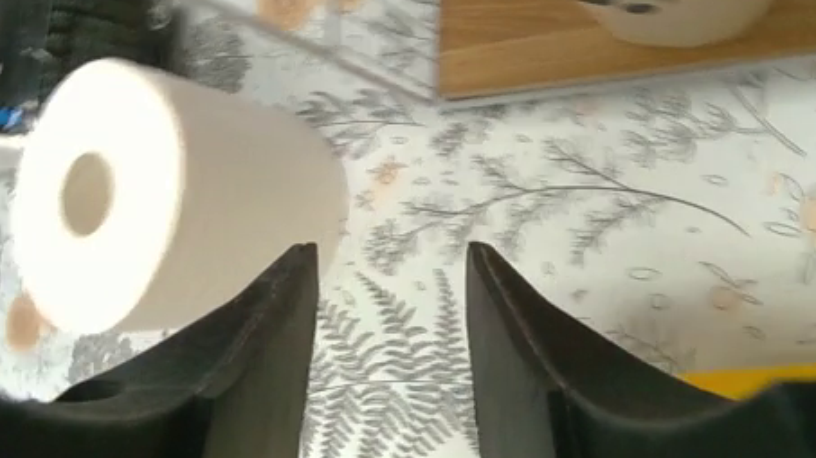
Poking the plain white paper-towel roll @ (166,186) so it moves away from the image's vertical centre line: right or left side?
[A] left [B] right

B

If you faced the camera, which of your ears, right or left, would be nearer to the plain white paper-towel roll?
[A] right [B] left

A

